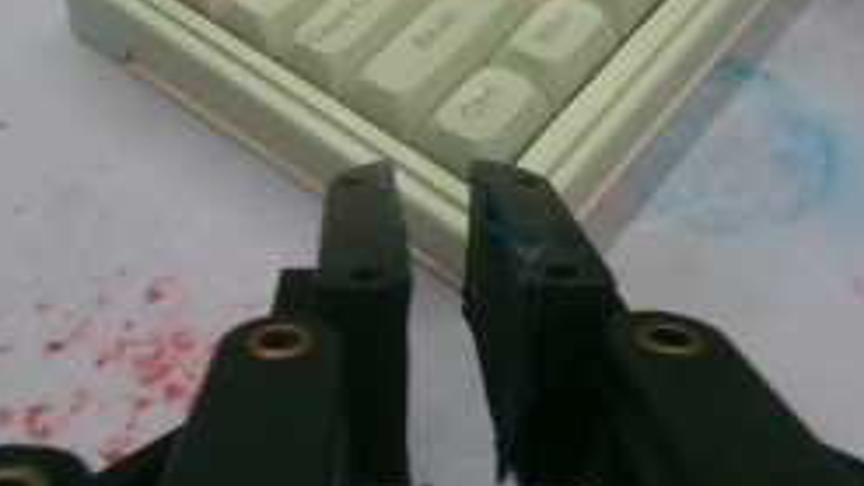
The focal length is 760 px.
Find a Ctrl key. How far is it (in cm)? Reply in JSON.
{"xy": [491, 117], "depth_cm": 14.2}
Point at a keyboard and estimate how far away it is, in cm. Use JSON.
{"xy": [425, 12], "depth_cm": 15.6}
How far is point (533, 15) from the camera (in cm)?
15.3
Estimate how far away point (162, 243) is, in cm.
17.4
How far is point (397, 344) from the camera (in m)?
0.085
